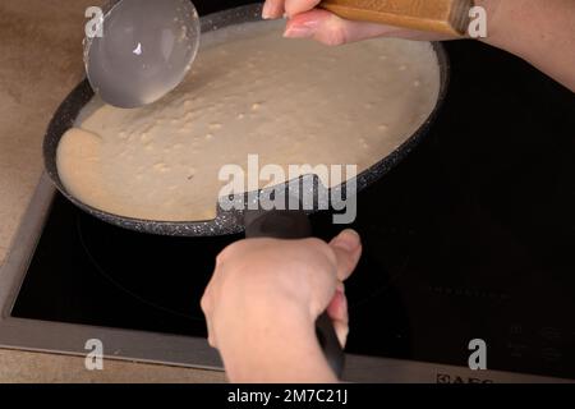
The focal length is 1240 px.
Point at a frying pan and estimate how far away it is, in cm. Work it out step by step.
Location: (235, 216)
Edges: (44, 143), (373, 182)
Span in pixels = sqrt((373 - 44)^2 + (182 - 143)^2) = 331 px
Actual span: about 22.0 cm
Distance from the camera = focal length * actual span / span in pixels = 1240 * 22.0 / 331 = 82.4 cm
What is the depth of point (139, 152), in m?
0.956
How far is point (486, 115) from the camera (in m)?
0.979
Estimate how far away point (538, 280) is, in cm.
85.8
